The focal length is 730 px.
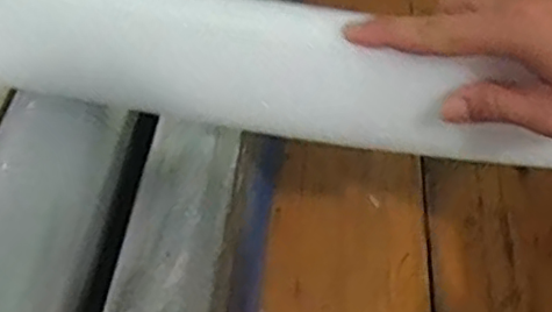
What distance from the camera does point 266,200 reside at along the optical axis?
0.740m

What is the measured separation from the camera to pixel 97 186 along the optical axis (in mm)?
412

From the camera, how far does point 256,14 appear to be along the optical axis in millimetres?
380

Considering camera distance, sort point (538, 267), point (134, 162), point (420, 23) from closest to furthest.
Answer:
point (420, 23) < point (134, 162) < point (538, 267)

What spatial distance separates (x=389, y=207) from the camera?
731mm

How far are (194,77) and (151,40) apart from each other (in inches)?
1.20

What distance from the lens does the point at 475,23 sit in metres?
0.334

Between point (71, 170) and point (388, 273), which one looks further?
point (388, 273)

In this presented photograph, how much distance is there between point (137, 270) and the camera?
400 millimetres

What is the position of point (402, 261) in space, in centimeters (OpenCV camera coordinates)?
(12.0, 10.0, 69.1)

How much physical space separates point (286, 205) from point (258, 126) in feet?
1.089

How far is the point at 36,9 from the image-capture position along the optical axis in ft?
1.244

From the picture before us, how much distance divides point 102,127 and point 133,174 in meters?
0.033

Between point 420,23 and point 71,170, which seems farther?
point 71,170

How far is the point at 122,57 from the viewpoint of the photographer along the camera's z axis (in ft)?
1.292

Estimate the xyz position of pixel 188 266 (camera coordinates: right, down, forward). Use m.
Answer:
(-0.048, 0.060, 0.401)

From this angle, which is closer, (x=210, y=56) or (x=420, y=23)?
(x=420, y=23)

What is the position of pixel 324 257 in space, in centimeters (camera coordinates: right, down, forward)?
(4.7, 9.7, 69.6)

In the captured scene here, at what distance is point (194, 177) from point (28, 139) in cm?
9.9

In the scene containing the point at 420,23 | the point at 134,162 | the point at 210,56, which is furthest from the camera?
the point at 134,162

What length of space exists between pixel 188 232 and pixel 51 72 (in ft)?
0.386

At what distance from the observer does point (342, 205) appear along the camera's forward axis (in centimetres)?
73.9

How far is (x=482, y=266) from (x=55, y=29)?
466mm
